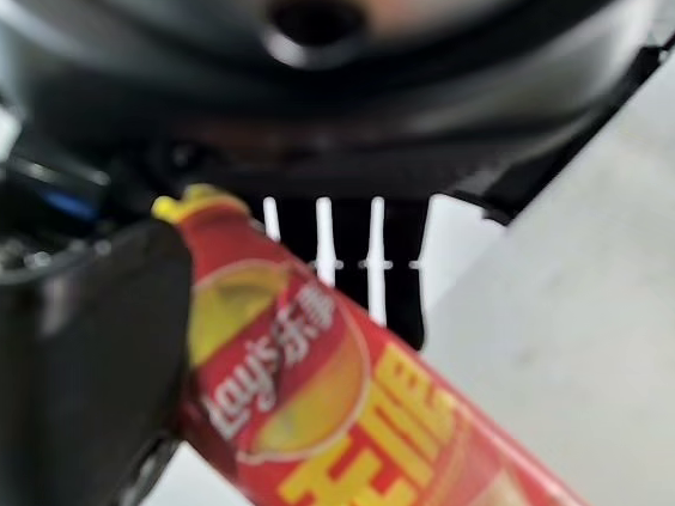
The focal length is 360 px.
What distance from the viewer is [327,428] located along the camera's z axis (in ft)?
0.260

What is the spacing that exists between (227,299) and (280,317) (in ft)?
0.040

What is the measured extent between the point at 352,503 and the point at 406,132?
0.260ft

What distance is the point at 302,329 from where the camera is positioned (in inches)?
3.19

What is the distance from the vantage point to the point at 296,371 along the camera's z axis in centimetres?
7.9

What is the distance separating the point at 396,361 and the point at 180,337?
0.048 metres

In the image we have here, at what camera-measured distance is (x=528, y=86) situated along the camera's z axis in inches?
2.17

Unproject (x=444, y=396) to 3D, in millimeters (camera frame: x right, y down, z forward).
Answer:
(26, 35, 84)

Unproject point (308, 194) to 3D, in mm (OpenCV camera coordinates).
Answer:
(-7, -13, 82)

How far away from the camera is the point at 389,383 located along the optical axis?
3.22 inches

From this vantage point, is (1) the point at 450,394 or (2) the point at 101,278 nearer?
(2) the point at 101,278

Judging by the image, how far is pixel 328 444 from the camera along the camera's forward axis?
0.261 feet

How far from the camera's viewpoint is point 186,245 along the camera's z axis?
0.203 ft

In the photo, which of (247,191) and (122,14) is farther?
(247,191)

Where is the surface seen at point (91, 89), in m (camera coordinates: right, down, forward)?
(-0.032, -0.021, 0.049)

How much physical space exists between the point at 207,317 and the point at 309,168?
1.48 inches

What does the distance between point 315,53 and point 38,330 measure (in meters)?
0.050

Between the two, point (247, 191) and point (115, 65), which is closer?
point (115, 65)

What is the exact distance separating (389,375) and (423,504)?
0.031 meters

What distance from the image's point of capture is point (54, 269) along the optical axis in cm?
4.4

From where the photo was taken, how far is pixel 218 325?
76 mm
